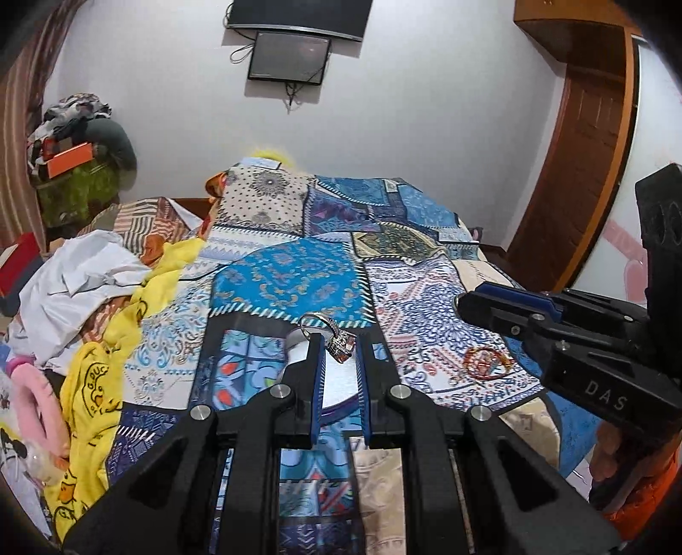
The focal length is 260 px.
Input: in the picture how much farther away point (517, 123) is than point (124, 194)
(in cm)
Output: Roughly 22 cm.
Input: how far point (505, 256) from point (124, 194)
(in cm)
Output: Roughly 311 cm.
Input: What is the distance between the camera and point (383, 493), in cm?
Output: Roughly 14 cm.
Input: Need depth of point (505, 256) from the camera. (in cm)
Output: Roughly 211 cm.
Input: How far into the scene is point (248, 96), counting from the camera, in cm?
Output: Roughly 112 cm.
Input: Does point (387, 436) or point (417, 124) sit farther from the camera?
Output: Point (417, 124).
